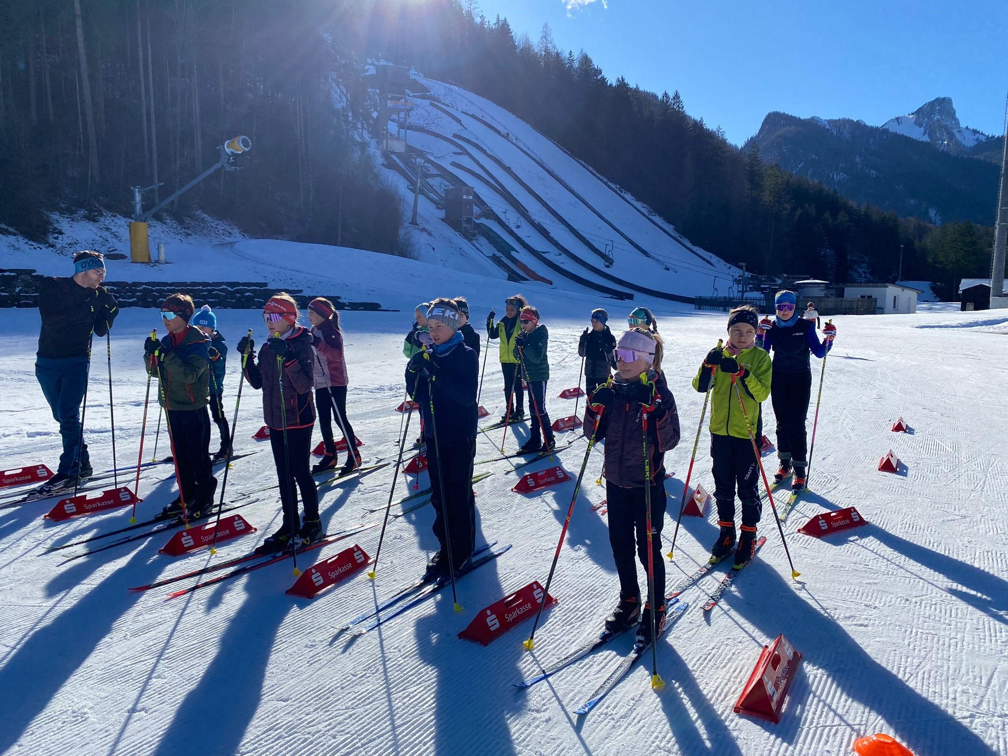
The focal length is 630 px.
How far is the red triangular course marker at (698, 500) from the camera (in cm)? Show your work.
Opposite edges: (698, 483), (687, 515)
True size parallel to the image plane ≈ 29.0 cm
Apparent size = √((698 − 687)² + (515 − 483)²) = 34 px
Distance from the camera = focal length × true size ÷ apparent size = 630 × 29.0 ÷ 34 = 537.4 cm
